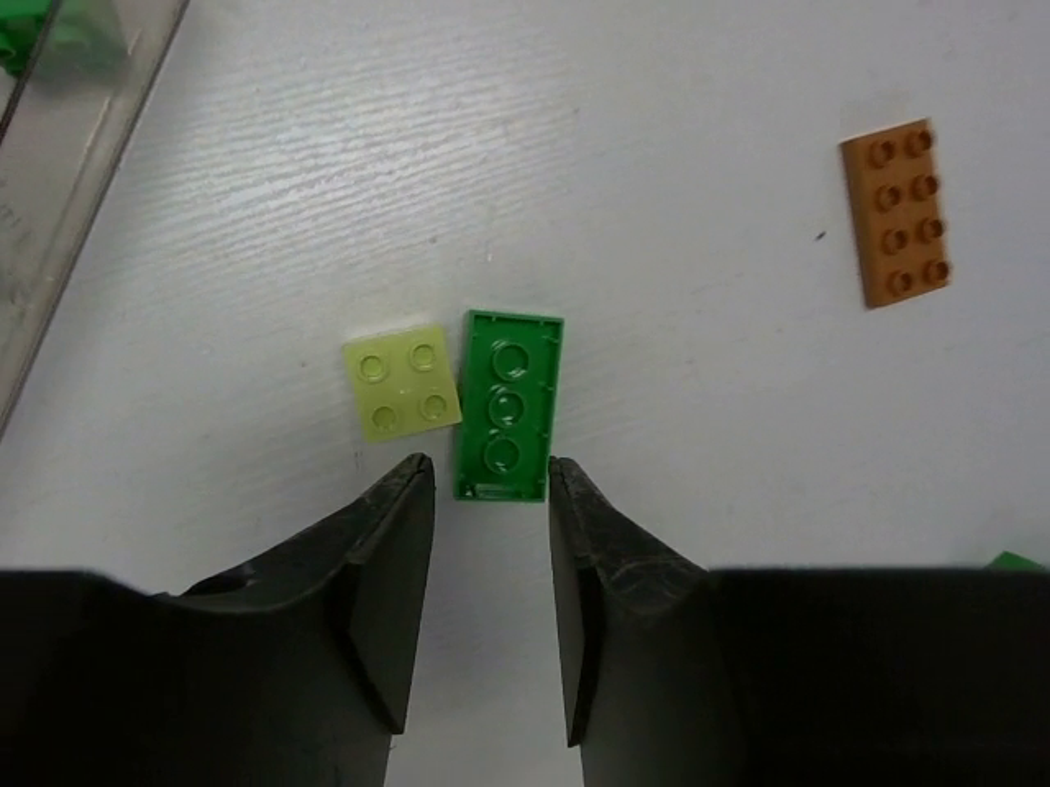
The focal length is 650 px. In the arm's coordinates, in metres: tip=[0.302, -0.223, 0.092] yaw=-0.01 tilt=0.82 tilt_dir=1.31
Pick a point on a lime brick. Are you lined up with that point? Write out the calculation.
Lime brick: at (399, 373)
Spot straight below the gripper: (449, 432)
Error right in the image ≈ -0.016 m
Error up in the image ≈ 0.020 m
Image right, in the arm's axes = (cos(yaw), sin(yaw)) = (cos(-0.01), sin(-0.01)) = (1.000, -0.010)
Image up, in the arm's axes = (-sin(yaw), cos(yaw)) = (0.010, 1.000)
Move = error right · image right + error up · image up = -0.016 · (1.000, -0.010) + 0.020 · (0.010, 1.000) = (-0.016, 0.020) m
New position = tip + move = (0.302, -0.223) + (-0.016, 0.020) = (0.286, -0.203) m
Distance to move = √((-0.016)² + 0.020²) = 0.026 m
Lined up (within 0.02 m)? 0.026 ≥ 0.02, so no
